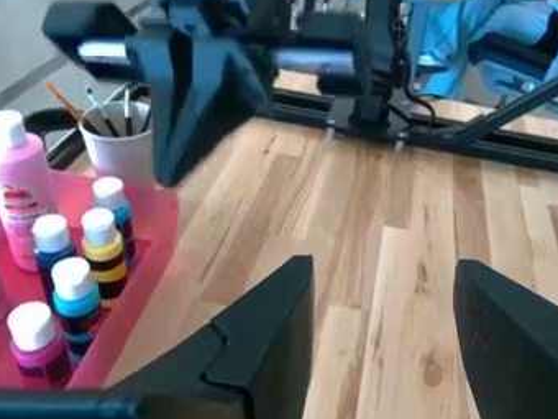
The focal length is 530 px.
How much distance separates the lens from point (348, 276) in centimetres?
57.8

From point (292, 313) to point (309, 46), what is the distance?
0.732 ft

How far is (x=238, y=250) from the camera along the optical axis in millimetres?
604

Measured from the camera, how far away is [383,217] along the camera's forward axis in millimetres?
662

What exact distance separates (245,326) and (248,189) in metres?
0.621

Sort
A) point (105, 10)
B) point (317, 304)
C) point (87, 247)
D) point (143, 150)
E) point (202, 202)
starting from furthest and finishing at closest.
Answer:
1. point (202, 202)
2. point (143, 150)
3. point (317, 304)
4. point (87, 247)
5. point (105, 10)

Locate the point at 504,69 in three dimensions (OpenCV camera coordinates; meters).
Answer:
(0.819, -0.507, 1.839)

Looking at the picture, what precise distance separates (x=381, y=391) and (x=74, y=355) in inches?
10.31

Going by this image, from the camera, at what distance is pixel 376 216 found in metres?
0.665

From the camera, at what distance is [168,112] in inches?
11.17

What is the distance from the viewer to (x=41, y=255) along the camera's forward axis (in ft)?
1.565

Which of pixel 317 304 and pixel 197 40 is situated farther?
pixel 317 304

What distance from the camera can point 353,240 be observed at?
2.052 feet

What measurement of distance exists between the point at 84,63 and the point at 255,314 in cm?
30.0

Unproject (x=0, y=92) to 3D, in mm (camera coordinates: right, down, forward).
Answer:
(-1286, -545, 2607)

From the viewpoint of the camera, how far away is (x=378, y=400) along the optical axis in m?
0.462

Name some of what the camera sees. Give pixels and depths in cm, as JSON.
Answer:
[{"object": "bright pink tray", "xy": [117, 340], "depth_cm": 47.6}]

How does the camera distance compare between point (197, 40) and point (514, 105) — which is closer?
point (197, 40)
